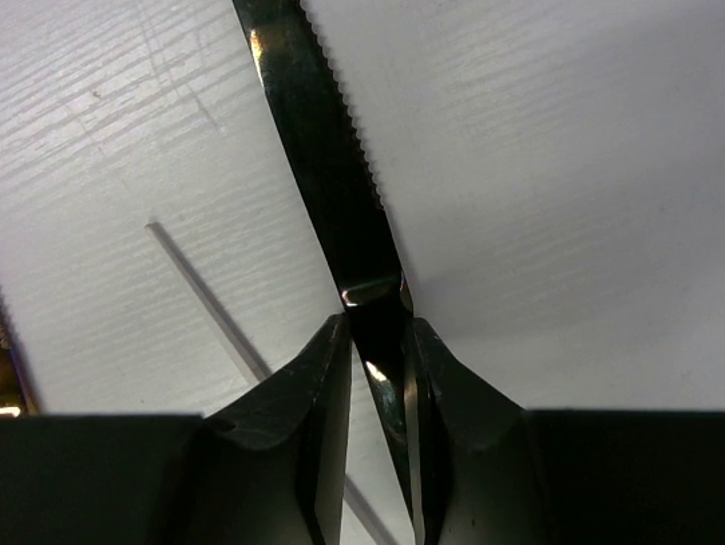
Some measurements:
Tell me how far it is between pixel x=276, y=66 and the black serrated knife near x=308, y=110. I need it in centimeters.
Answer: 1.3 cm
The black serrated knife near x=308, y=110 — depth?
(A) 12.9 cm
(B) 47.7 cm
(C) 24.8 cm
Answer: (A)
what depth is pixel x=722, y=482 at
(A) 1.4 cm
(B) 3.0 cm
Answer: (B)
